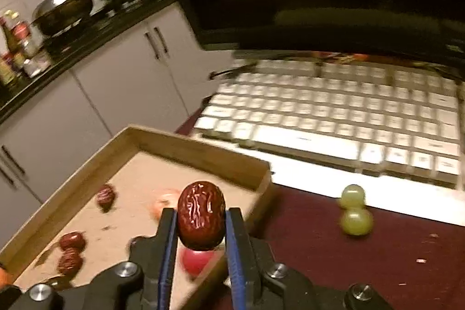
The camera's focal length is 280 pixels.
What's the wrinkled red date seen at 200,209's width? Reply in plain English. -> A gripper closing on the wrinkled red date seen at 200,209 needs an opening of about 1.9 cm.
Give the depth of the wrinkled red date seen at 200,209 relative to the camera. Reply in plain English. -> Seen from the camera, the wrinkled red date seen at 200,209 lies at a depth of 11.4 cm.
Estimate the distance between the camera and the white keyboard. Reply in plain English. -> The camera sees the white keyboard at a depth of 20.2 cm.
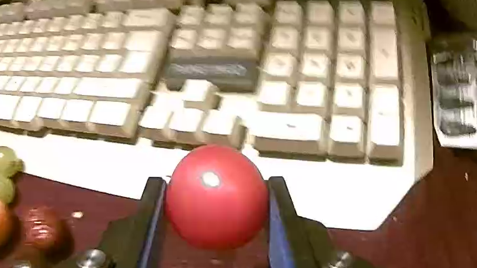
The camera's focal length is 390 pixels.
What's the smooth red ball fruit seen at 218,195's width? Reply in plain English. -> A gripper closing on the smooth red ball fruit seen at 218,195 needs an opening of about 3.0 cm.
Give the depth of the keyboard seen at 305,74 relative to the camera. Reply in plain English. -> Seen from the camera, the keyboard seen at 305,74 lies at a depth of 19.5 cm.
Estimate the distance between the camera and the smooth red ball fruit seen at 218,195. Reply in plain English. -> The camera sees the smooth red ball fruit seen at 218,195 at a depth of 10.3 cm.
